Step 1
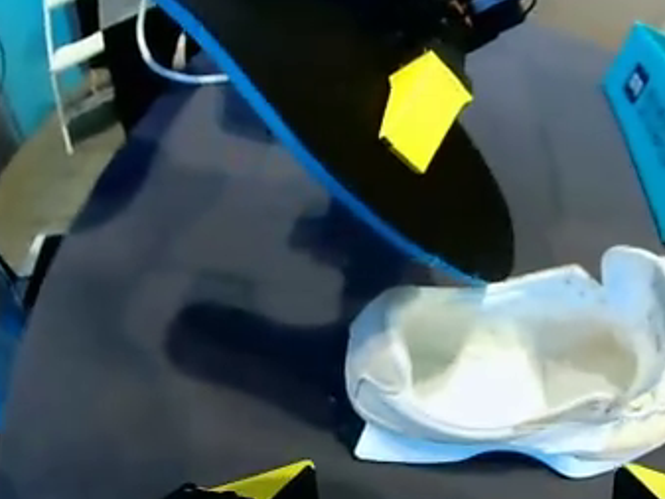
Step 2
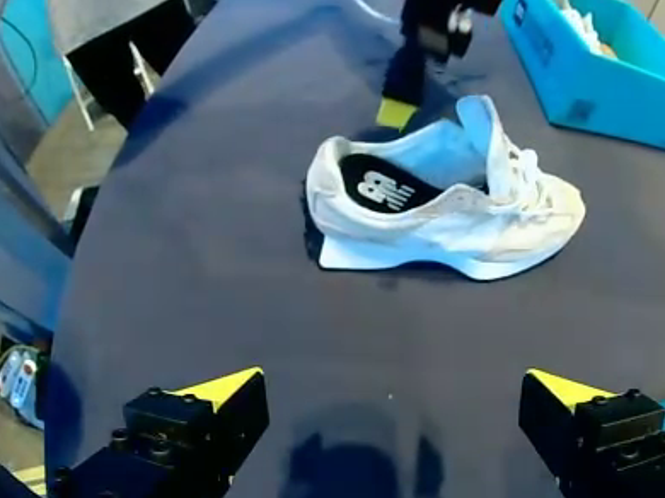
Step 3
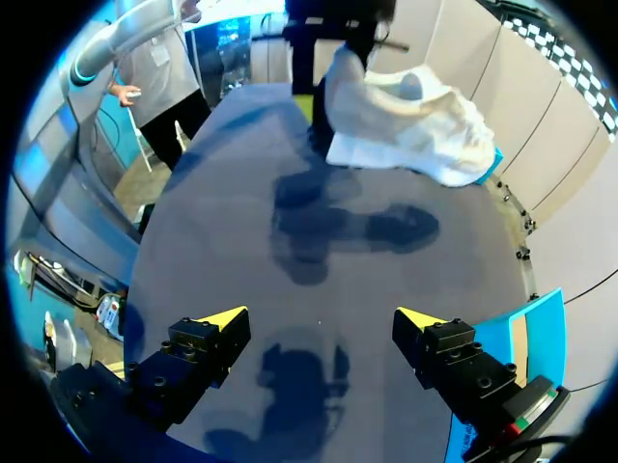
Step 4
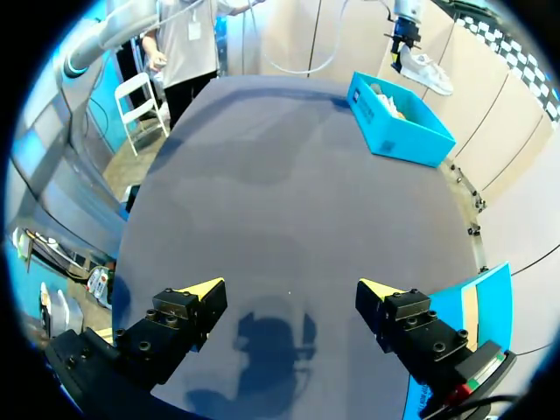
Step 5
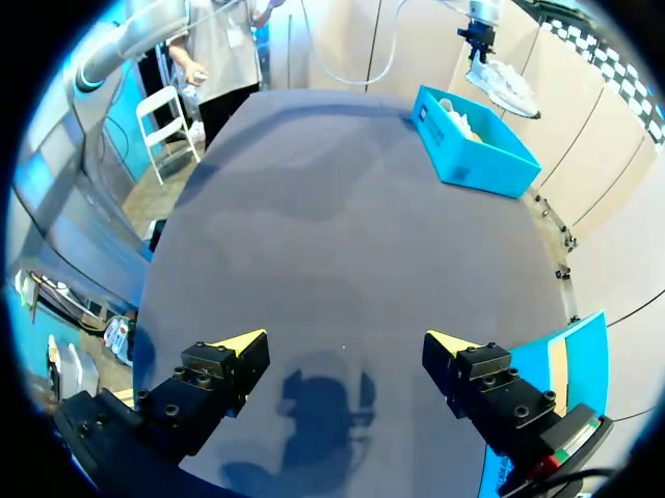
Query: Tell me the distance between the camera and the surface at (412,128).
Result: roughly 615 millimetres
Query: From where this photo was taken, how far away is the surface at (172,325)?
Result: roughly 272 millimetres
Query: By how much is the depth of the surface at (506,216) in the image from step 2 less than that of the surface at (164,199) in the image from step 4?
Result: 76 millimetres
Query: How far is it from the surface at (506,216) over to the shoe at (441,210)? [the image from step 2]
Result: roughly 67 millimetres
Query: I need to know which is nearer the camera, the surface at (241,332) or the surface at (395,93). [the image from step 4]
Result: the surface at (241,332)
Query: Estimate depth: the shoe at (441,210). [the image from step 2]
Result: roughly 264 millimetres
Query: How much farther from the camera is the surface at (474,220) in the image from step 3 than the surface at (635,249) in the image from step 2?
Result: 100 millimetres
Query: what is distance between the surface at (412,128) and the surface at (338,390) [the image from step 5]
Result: roughly 741 millimetres
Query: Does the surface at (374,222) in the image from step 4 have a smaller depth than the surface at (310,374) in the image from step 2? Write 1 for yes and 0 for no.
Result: 0
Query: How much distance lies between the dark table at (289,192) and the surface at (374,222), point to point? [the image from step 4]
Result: roughly 200 millimetres
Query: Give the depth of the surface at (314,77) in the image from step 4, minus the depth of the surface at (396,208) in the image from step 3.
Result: 1095 millimetres
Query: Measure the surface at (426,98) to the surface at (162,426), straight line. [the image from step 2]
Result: roughly 502 millimetres
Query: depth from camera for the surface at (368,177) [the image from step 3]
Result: roughly 452 millimetres
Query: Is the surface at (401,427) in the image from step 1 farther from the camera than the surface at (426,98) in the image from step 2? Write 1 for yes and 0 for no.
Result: 0
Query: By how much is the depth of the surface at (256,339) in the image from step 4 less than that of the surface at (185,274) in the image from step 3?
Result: 54 millimetres
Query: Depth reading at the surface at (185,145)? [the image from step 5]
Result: roughly 1657 millimetres
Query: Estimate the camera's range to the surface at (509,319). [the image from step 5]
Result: roughly 332 millimetres
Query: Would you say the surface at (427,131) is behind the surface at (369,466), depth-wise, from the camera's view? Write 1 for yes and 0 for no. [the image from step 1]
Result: 0
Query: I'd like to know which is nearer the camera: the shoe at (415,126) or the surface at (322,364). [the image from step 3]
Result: the shoe at (415,126)
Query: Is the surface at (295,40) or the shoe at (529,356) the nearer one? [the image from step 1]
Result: the surface at (295,40)
